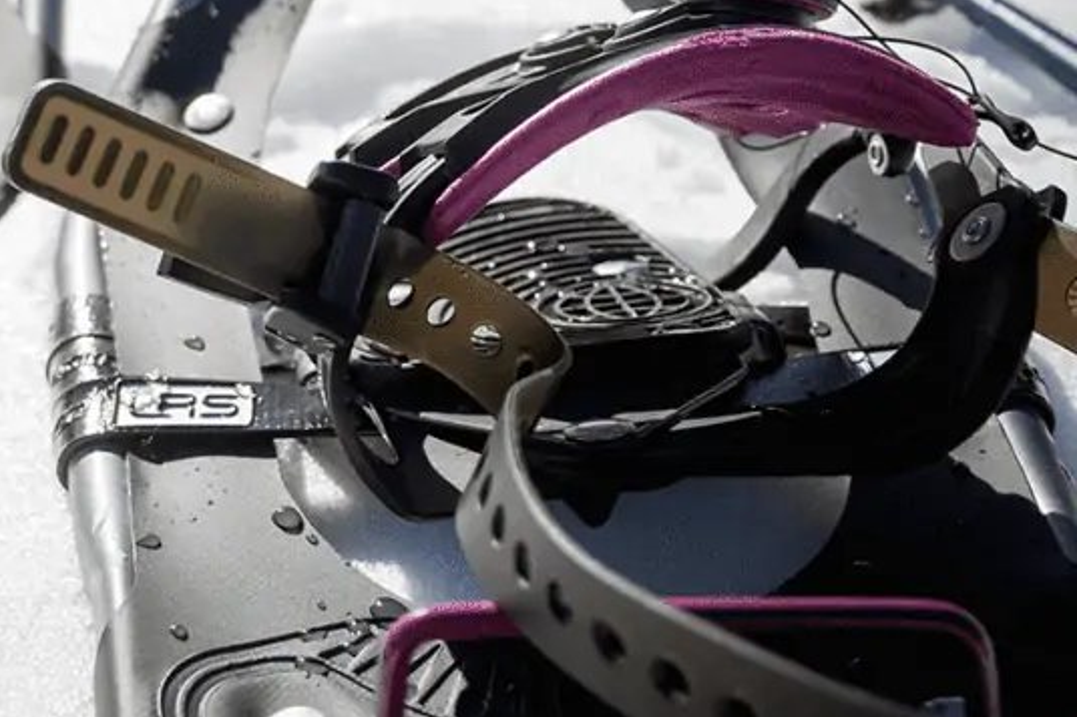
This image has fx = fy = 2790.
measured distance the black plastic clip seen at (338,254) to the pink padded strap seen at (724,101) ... 10.0cm
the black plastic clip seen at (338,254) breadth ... 2.9cm
